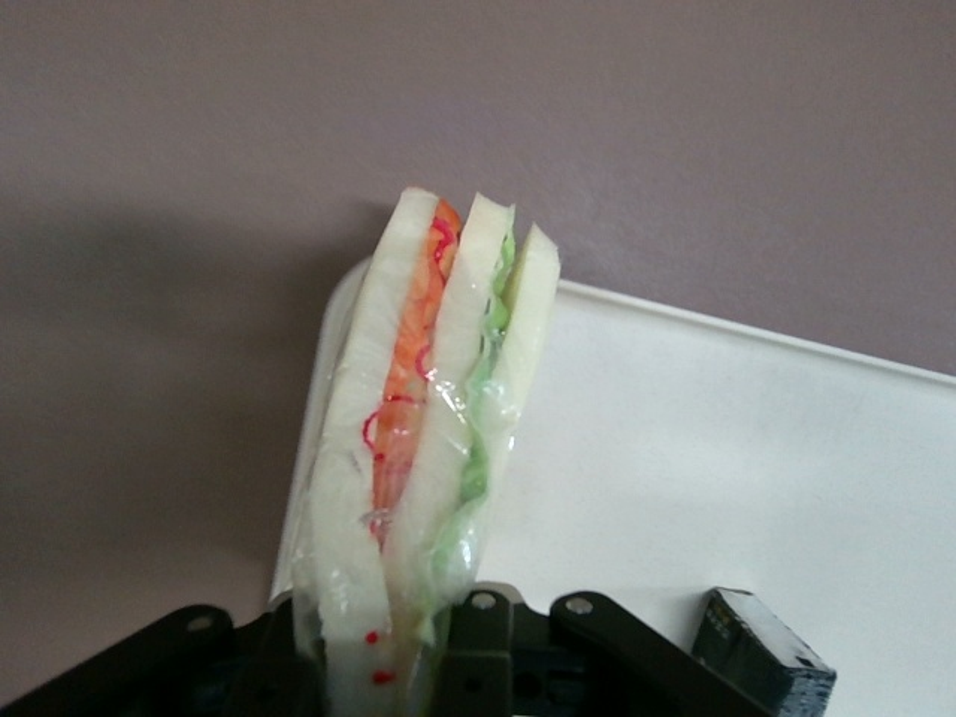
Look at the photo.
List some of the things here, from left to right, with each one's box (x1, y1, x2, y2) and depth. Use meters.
1. white tray: [273, 266, 956, 717], 0.250 m
2. small black box: [692, 589, 836, 717], 0.239 m

